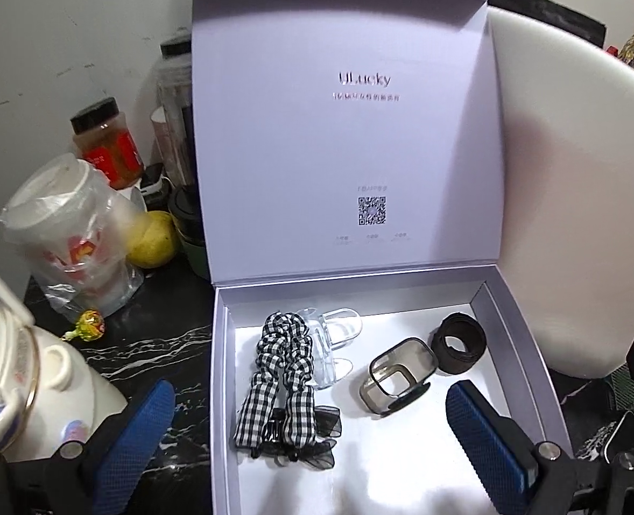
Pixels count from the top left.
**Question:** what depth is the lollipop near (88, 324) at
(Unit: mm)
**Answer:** The range from the camera to the lollipop near (88, 324) is 233 millimeters.

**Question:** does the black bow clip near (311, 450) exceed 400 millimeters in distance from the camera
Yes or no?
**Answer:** no

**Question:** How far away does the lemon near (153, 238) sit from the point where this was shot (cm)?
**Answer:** The distance between the lens and the lemon near (153, 238) is 27.4 centimeters.

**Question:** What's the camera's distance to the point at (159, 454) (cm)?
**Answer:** The point at (159, 454) lies at roughly 18.9 centimeters from the camera.

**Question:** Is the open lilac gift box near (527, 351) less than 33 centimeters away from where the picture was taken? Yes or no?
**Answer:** yes

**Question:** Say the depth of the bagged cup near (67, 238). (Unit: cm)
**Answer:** The bagged cup near (67, 238) has a depth from the camera of 19.9 centimeters.

